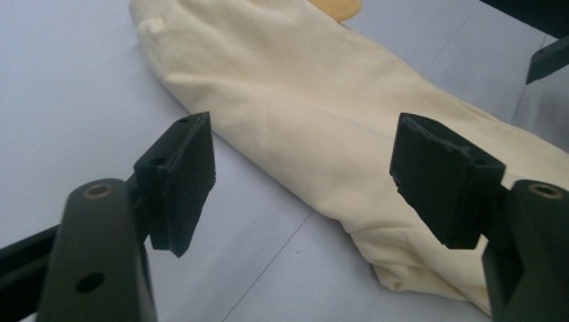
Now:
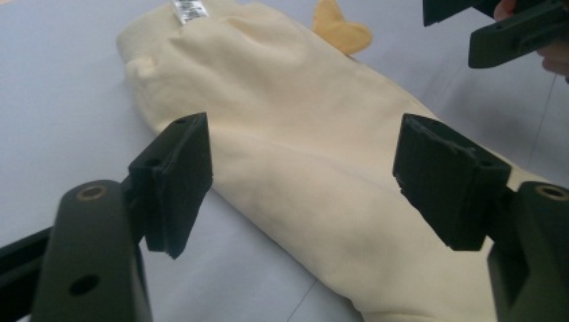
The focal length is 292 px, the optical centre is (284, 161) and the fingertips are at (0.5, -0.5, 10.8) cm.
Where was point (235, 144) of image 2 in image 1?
[238, 93]
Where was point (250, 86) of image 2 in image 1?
[250, 45]
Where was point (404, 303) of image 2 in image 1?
[388, 219]
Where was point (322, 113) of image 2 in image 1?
[316, 72]
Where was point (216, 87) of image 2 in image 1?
[220, 44]
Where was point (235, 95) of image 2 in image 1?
[237, 52]
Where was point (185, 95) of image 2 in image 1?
[192, 50]
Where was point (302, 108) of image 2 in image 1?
[298, 66]
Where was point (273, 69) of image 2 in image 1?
[270, 29]
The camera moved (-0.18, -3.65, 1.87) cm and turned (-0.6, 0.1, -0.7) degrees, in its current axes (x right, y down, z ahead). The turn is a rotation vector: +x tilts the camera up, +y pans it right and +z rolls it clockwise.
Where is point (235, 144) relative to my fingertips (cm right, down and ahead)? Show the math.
In image 1: (238, 93)
Lens distortion: small
Corrected for the turn = (238, 93) rotated by (0.6, -0.1, 0.7) degrees = (238, 89)
Shift in y = 89 - 144 = -55 px
Pixels from centre = 89 - 161 = -72 px
Depth = (focal length * move down - pixels from centre * move ahead) / shift = (292 * (-3.65) - (-72) * 1.87) / (-55) = (-1065.8 - (-134.64)) / (-55) = -931.16 / (-55) = 16.9 cm
Right of the camera = (x - centre x) * depth / focal length = (235 - 284) * 16.9 / 292 = -2.8 cm
Down from the camera = (y - centre y) * depth / focal length = (144 - 161) * 16.9 / 292 = -1.0 cm
From the fingertips = (right, down, depth) - fingertips = (-2.8, -1.0, 16.9) - (0.5, -0.5, 10.8) = (-3.3, -0.5, 6.1) cm
Between the fingers? no
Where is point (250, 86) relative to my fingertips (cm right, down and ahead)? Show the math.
In image 1: (250, 45)
Lens distortion: small
Corrected for the turn = (250, 45) rotated by (0.6, -0.1, 0.7) degrees = (251, 41)
Shift in y = 41 - 86 = -45 px
Pixels from centre = 41 - 161 = -120 px
Depth = (focal length * move down - pixels from centre * move ahead) / shift = (292 * (-3.65) - (-120) * 1.87) / (-45) = (-1065.8 - (-224.4)) / (-45) = -841.4 / (-45) = 18.7 cm
Right of the camera = (x - centre x) * depth / focal length = (250 - 284) * 18.7 / 292 = -2.2 cm
Down from the camera = (y - centre y) * depth / focal length = (86 - 161) * 18.7 / 292 = -4.8 cm
From the fingertips = (right, down, depth) - fingertips = (-2.2, -4.8, 18.7) - (0.5, -0.5, 10.8) = (-2.7, -4.3, 7.9) cm
Between the fingers? no
